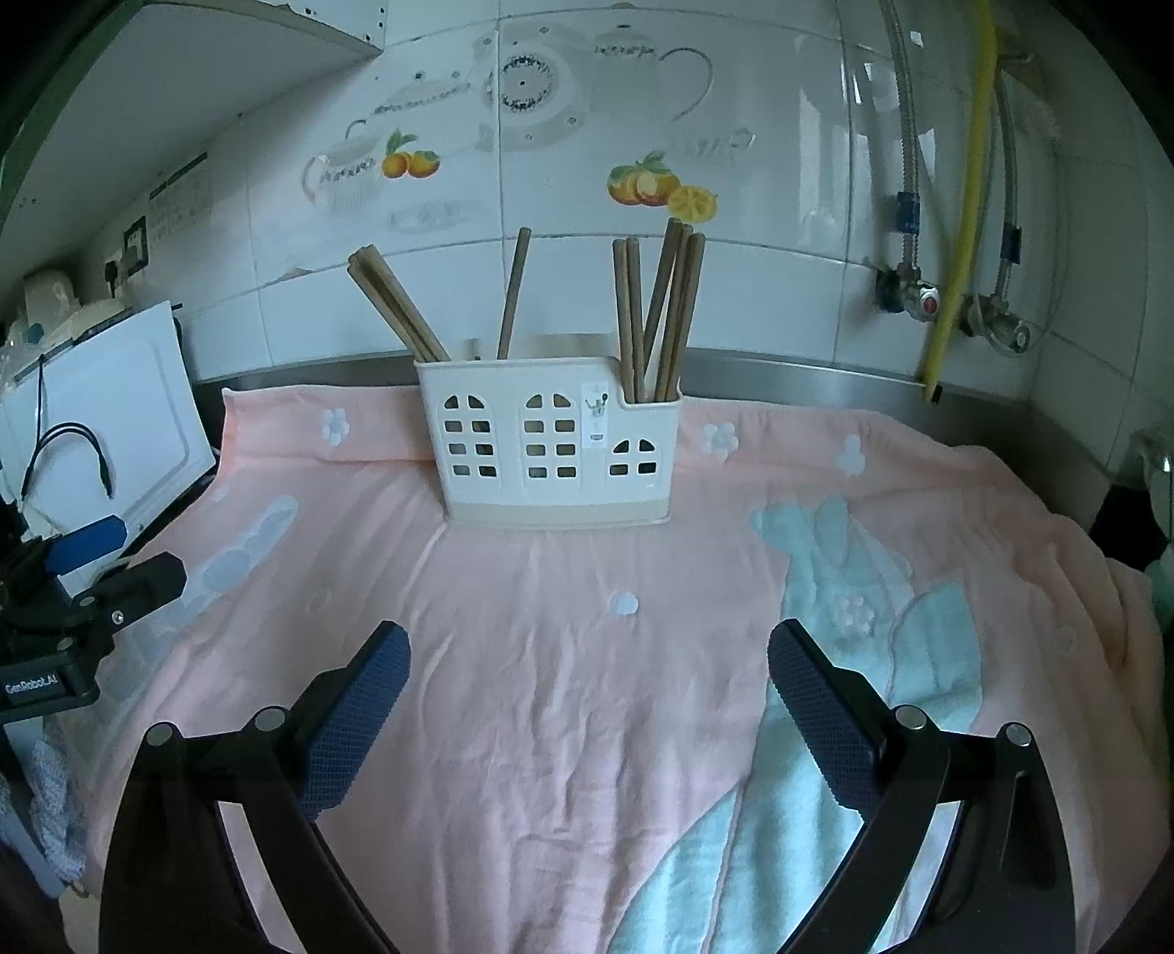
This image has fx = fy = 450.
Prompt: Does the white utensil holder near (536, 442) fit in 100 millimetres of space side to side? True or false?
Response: false

